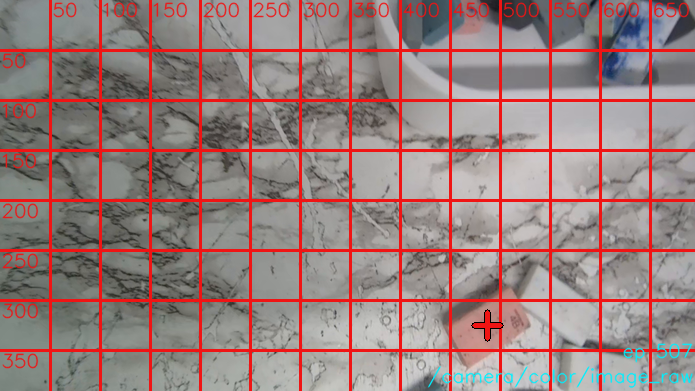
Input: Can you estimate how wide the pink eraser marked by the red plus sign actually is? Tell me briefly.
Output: Roughly 1.0 in.
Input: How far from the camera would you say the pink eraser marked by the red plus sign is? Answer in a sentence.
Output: It's roughly 7.7 in from the lens.
